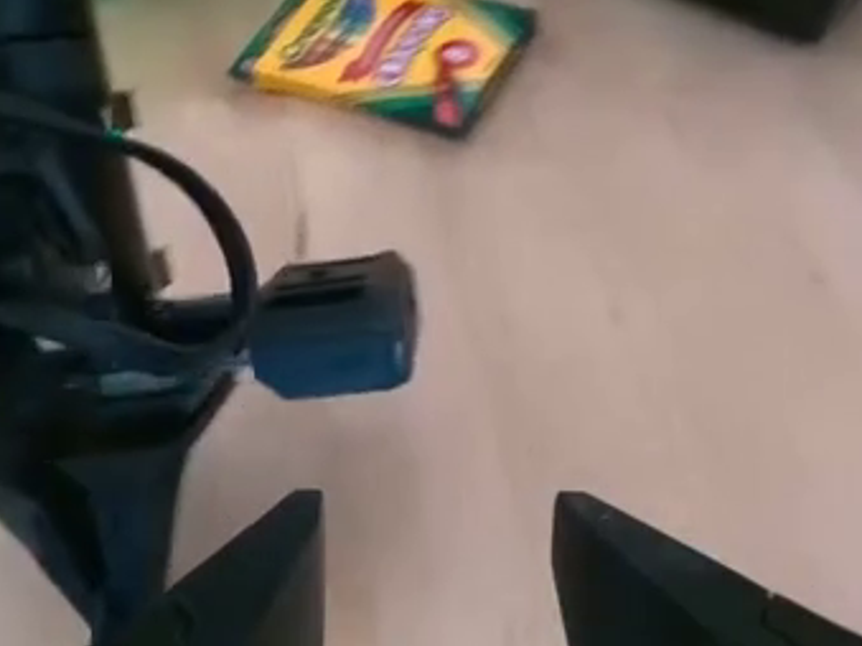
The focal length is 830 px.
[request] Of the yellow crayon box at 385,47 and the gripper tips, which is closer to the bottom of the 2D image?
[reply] The gripper tips are nearer the bottom of the 2D image than the yellow crayon box at 385,47.
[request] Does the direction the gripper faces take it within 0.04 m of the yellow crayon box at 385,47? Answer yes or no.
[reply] No.
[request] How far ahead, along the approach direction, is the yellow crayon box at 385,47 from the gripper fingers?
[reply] I'd say 26.9 cm.
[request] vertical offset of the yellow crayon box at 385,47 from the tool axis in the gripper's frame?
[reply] Move the gripper 6.7 cm up.
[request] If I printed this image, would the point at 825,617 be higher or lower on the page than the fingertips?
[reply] The point at 825,617 is lower in the image.
